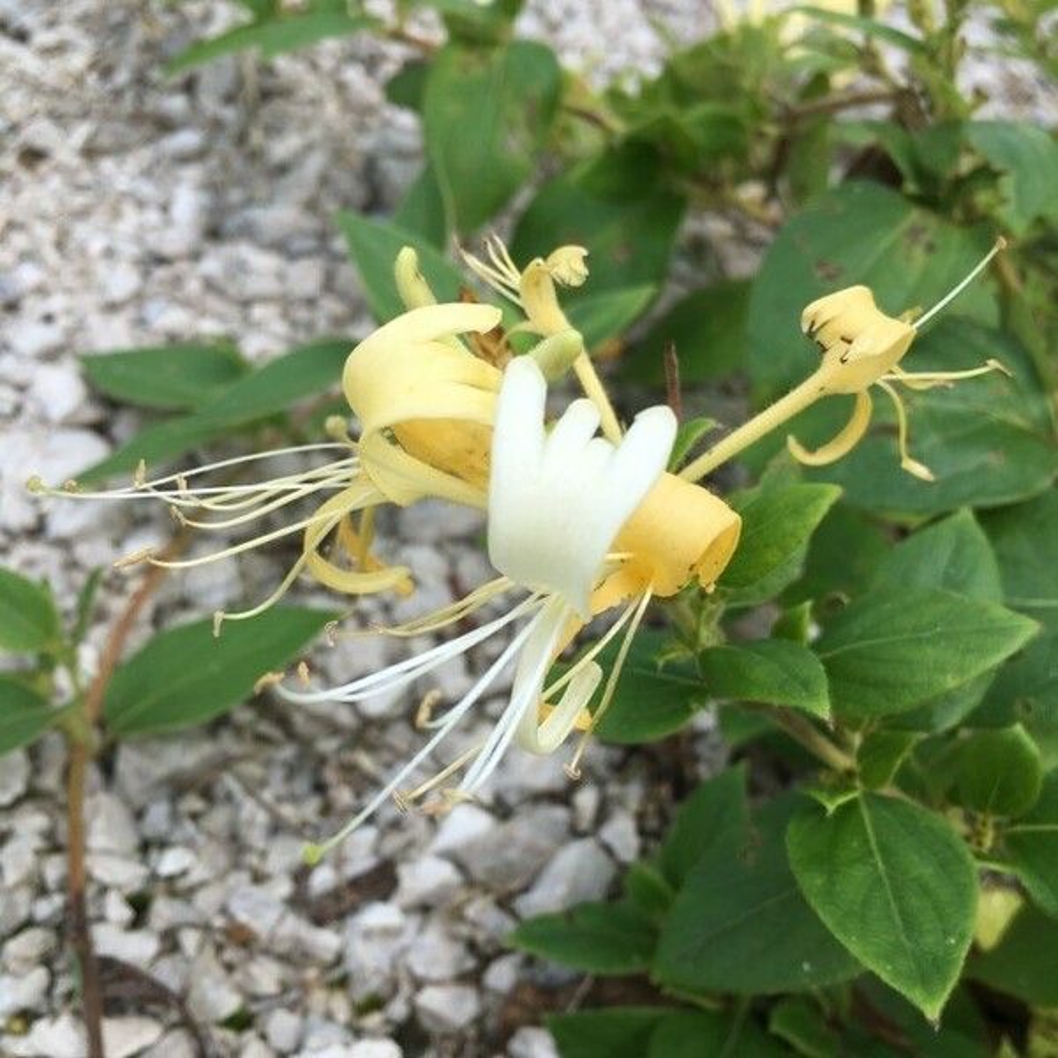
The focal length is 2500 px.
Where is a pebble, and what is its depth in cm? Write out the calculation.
Pixel: (515, 847)
Opposite edges: (468, 875), (568, 815)
Span in pixels = √((568 − 468)² + (875 − 815)²) = 117 px
True span ≈ 1.4 cm
Distance = focal length × true span / span in pixels = 2500 × 1.4 / 117 = 29.9 cm
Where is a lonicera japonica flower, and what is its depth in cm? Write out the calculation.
Pixel: (554, 575)
Opposite edges: (318, 854), (656, 409)
Span in pixels = √((656 − 318)² + (854 − 409)²) = 559 px
True span ≈ 4.4 cm
Distance = focal length × true span / span in pixels = 2500 × 4.4 / 559 = 19.7 cm
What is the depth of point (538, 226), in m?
0.346
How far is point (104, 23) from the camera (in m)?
0.385
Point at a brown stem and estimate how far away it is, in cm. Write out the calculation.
Pixel: (78, 804)
Opposite edges: (89, 1055), (180, 536)
Span in pixels = √((180 − 89)² + (1055 − 536)²) = 527 px
True span ≈ 6.0 cm
Distance = focal length × true span / span in pixels = 2500 × 6.0 / 527 = 28.5 cm
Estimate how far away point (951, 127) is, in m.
0.305
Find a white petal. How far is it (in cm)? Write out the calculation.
Pixel: (565, 487)
Opposite edges: (547, 591), (579, 401)
Span in pixels = √((579 − 547)² + (591 − 401)²) = 193 px
True span ≈ 1.5 cm
Distance = focal length × true span / span in pixels = 2500 × 1.5 / 193 = 19.4 cm
